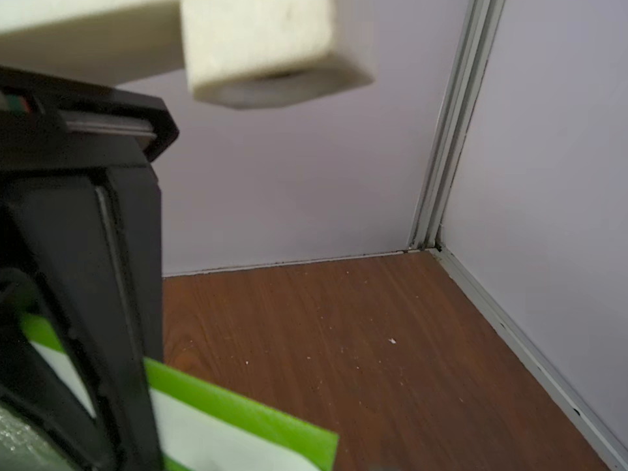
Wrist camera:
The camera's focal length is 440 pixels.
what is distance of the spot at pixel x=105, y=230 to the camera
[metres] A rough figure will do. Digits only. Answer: 0.10
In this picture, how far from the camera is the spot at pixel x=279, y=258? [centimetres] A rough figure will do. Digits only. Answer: 68
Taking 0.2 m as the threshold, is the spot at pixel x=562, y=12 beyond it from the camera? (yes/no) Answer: Yes
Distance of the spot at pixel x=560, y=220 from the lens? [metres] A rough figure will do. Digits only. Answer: 0.53
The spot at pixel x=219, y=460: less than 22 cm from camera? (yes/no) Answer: Yes
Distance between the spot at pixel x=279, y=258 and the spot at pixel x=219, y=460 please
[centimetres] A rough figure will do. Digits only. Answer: 59
